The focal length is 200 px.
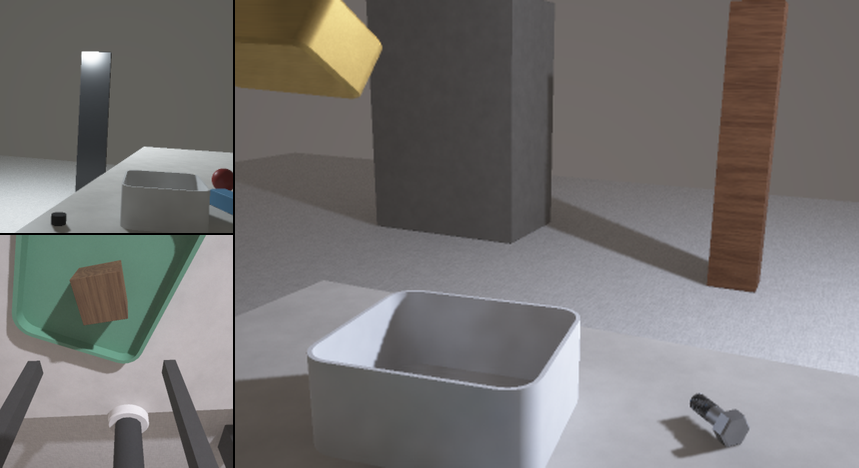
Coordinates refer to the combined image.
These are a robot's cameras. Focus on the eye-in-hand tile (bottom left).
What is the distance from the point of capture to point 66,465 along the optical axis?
6.155ft

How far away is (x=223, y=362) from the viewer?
351 millimetres

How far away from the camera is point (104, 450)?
1692 millimetres

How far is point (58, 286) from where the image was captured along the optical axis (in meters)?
0.28

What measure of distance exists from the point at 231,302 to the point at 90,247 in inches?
8.29

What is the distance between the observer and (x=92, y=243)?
24.8cm

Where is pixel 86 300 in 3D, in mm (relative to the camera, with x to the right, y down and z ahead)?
(-35, -59, 232)

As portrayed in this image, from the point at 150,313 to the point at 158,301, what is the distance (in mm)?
21

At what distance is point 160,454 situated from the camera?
5.584 ft

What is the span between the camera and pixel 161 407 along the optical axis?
0.43 m

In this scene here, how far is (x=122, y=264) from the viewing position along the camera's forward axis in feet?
0.86

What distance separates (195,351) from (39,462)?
79.27 inches

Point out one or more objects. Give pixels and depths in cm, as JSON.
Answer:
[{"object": "tray", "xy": [55, 298], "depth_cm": 29.1}, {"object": "cube", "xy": [100, 293], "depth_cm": 22.6}]

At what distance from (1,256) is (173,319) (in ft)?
0.83

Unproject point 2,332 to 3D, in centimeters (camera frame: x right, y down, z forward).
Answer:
(-18.9, -3.2, 33.1)
